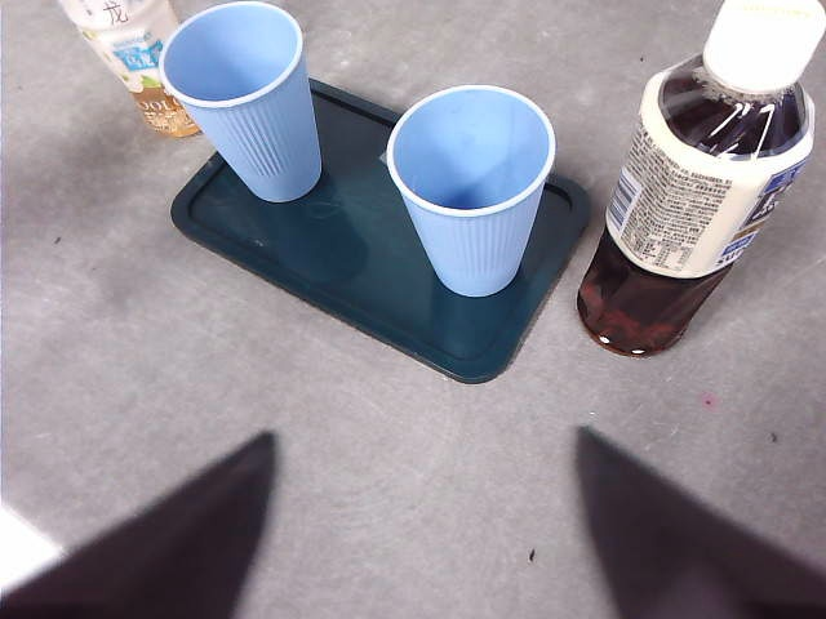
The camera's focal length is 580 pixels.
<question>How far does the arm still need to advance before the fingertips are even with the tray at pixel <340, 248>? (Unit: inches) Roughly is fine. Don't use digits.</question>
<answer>eleven inches</answer>
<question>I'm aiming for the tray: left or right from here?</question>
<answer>left</answer>
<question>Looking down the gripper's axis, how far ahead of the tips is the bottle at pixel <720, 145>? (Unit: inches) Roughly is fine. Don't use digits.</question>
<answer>four inches</answer>
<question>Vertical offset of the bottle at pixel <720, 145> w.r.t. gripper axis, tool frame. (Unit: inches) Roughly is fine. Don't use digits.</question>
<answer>two inches up</answer>
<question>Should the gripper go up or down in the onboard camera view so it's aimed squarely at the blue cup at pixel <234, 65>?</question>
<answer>up</answer>
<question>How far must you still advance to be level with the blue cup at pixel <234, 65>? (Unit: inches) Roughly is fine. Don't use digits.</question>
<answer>twelve inches</answer>
